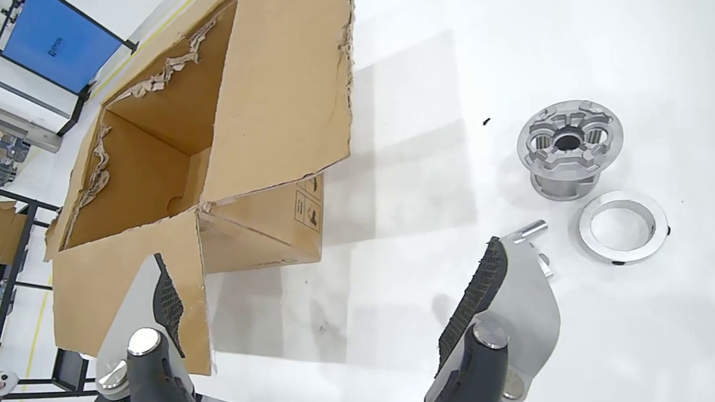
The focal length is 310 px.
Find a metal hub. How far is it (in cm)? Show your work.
Pixel: (571, 152)
Opposite edges: (530, 119), (602, 172)
Apparent span = √((602 − 530)² + (172 − 119)²) = 89 px
Actual span ≈ 5.7 cm
Distance from the camera = focal length × actual span ÷ apparent span = 310 × 5.7 ÷ 89 = 19.9 cm
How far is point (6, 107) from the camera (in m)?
3.453
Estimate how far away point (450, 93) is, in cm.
31.4
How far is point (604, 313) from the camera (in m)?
0.199
